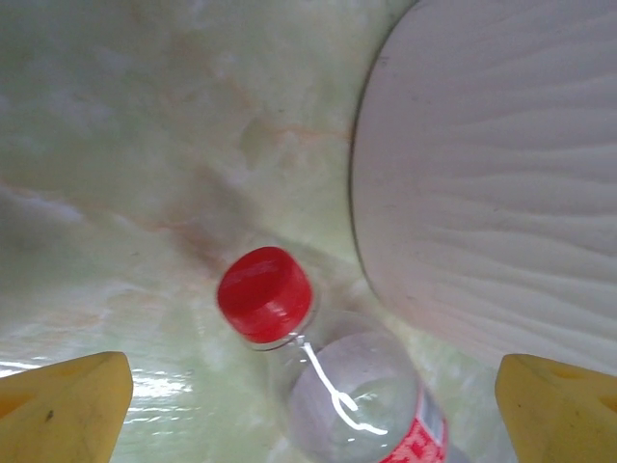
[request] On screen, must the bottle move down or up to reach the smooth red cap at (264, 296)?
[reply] up
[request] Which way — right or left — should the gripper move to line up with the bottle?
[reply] right
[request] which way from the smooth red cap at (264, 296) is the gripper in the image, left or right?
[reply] right
